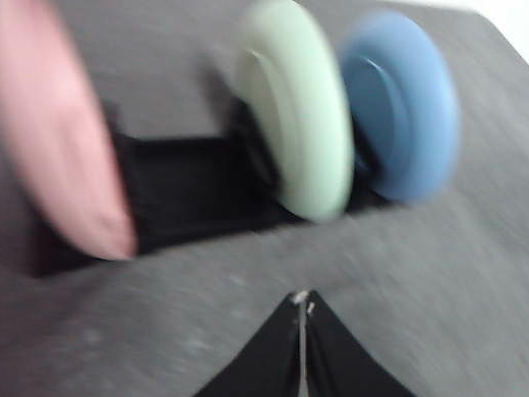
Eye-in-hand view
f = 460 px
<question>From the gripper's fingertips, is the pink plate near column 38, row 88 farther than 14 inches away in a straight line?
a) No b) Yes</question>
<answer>a)</answer>
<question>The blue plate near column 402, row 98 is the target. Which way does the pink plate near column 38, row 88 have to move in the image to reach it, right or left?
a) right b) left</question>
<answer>a)</answer>
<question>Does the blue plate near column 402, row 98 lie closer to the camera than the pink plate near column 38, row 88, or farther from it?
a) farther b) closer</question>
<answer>a)</answer>
